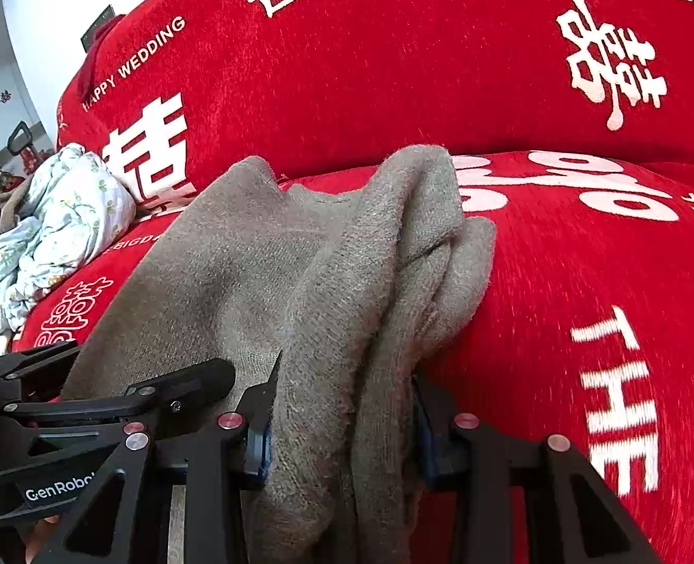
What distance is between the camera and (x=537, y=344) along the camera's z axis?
151mm

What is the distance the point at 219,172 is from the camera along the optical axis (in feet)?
1.77

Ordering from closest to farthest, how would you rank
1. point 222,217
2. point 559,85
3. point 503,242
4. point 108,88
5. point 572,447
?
1. point 572,447
2. point 222,217
3. point 503,242
4. point 559,85
5. point 108,88

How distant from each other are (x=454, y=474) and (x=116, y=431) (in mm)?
95

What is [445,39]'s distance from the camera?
0.31 meters

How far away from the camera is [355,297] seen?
94 millimetres

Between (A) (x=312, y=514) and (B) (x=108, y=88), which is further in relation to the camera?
(B) (x=108, y=88)

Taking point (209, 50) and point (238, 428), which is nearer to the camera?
point (238, 428)

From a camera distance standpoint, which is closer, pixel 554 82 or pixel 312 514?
pixel 312 514

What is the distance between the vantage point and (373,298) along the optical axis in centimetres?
9.4

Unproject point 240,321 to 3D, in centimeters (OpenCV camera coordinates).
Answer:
(-5.0, 1.8, 14.3)

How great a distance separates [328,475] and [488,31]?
46.5 cm

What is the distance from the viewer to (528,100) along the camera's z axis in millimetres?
320

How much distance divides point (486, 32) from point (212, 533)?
485mm

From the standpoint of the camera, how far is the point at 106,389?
11.0 cm

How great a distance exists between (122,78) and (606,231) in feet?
3.08

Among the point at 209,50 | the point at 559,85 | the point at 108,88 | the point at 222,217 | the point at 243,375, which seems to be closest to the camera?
the point at 243,375

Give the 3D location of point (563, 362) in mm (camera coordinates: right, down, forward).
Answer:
(114, 42, 137)

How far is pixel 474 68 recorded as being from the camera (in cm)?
31.9

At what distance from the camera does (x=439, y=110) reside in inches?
14.67

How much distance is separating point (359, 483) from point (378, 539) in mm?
20

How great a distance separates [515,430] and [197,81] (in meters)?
0.68

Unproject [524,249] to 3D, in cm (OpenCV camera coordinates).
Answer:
(13.1, -2.4, 21.1)
